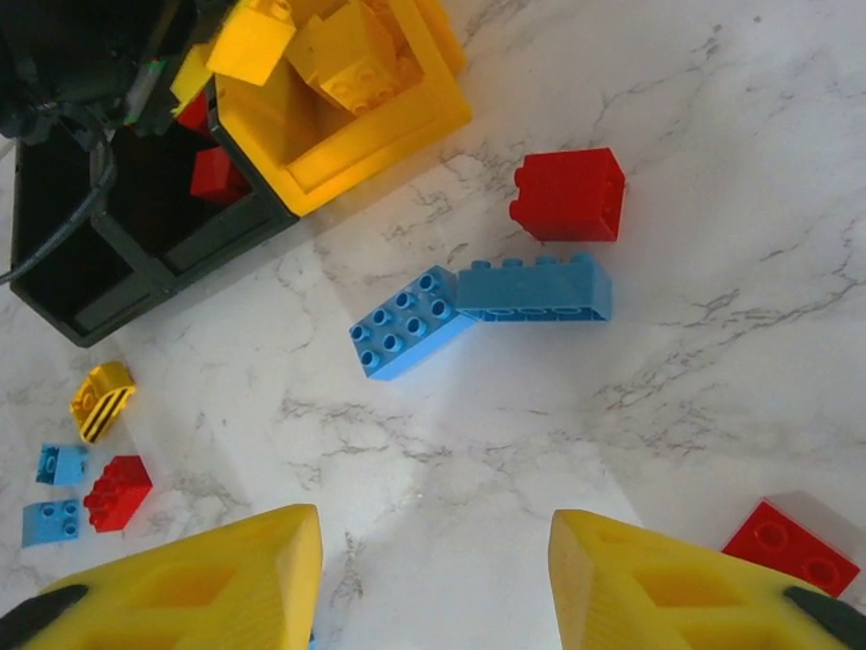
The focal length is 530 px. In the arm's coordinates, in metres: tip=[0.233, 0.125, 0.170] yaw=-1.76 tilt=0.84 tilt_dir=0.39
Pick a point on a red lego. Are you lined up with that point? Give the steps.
Red lego: at (570, 199)
Going straight down, the gripper lands at: (635, 492)
Gap right in the image ≈ -0.009 m
Gap up in the image ≈ 0.121 m
Image right, in the arm's axes = (cos(yaw), sin(yaw)) = (cos(-1.76), sin(-1.76)) = (-0.188, -0.982)
Image up, in the arm's axes = (-sin(yaw), cos(yaw)) = (0.982, -0.188)
Move = gap right × image right + gap up × image up = -0.009 × (-0.188, -0.982) + 0.121 × (0.982, -0.188) = (0.121, -0.014) m
Goal = tip + move = (0.233, 0.125) + (0.121, -0.014) = (0.354, 0.111) m
Distance to move = √(0.121² + (-0.014)²) = 0.122 m
Lined up (within 0.02 m)? 0.122 ≥ 0.02, so no
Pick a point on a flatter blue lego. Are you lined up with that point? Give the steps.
Flatter blue lego: at (420, 318)
Going straight down, the gripper lands at: (635, 492)
Gap right in the image ≈ -0.090 m
Gap up in the image ≈ 0.083 m
Image right, in the arm's axes = (cos(yaw), sin(yaw)) = (cos(-1.76), sin(-1.76)) = (-0.188, -0.982)
Image up, in the arm's axes = (-sin(yaw), cos(yaw)) = (0.982, -0.188)
Move = gap right × image right + gap up × image up = -0.090 × (-0.188, -0.982) + 0.083 × (0.982, -0.188) = (0.098, 0.073) m
Goal = tip + move = (0.233, 0.125) + (0.098, 0.073) = (0.331, 0.198) m
Distance to move = √(0.098² + 0.073²) = 0.122 m
Lined up (within 0.02 m)? 0.122 ≥ 0.02, so no
